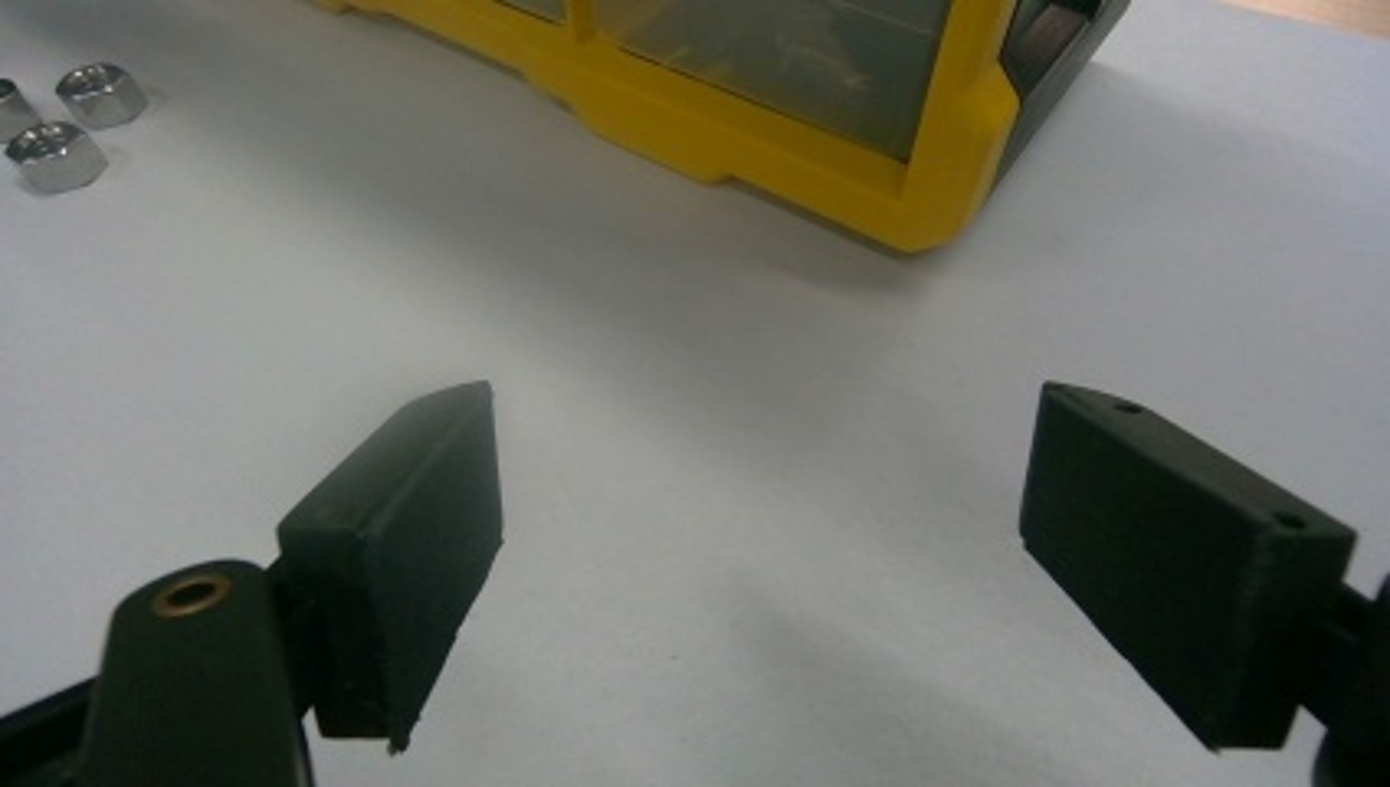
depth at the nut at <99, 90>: 24 cm.
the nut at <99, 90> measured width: 2 cm.
